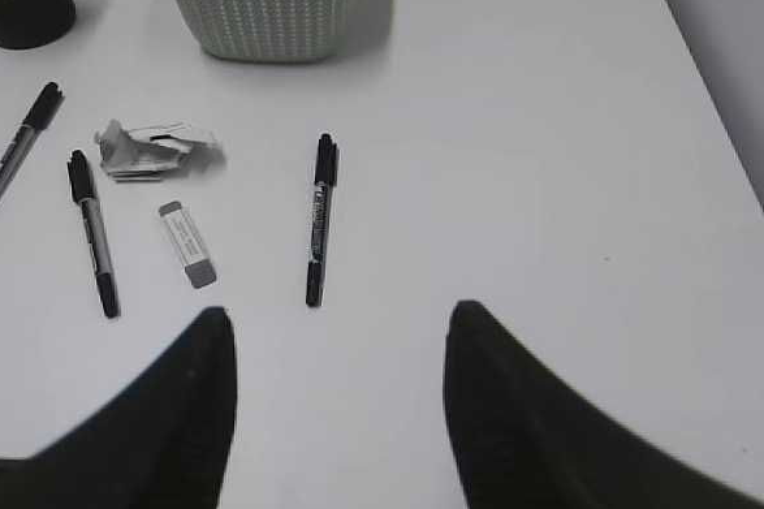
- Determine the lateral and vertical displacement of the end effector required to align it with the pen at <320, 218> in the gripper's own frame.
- left: 10mm, down: 96mm
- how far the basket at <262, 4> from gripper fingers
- 390mm
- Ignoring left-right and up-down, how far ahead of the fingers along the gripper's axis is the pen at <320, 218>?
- 275mm
